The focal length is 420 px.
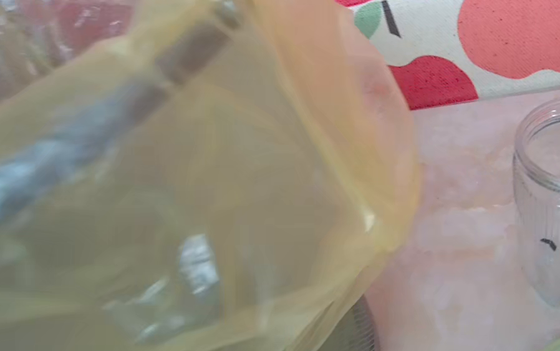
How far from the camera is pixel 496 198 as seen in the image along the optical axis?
0.361 metres

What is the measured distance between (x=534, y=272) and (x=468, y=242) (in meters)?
0.089

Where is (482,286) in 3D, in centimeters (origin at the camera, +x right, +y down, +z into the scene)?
(16.4, 8.5, 31.4)

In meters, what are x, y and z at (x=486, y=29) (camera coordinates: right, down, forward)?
(0.241, -0.161, 0.442)

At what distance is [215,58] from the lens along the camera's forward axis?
0.114m

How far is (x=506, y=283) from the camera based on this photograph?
0.306 m

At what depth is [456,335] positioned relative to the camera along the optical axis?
0.980 ft

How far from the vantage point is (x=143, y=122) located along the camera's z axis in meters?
0.104

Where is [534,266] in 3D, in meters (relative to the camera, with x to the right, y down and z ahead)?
(0.170, 0.058, 0.251)

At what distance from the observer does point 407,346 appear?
311mm

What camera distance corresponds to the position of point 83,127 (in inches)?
3.92

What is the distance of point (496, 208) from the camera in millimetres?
354

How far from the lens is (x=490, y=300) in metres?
0.303
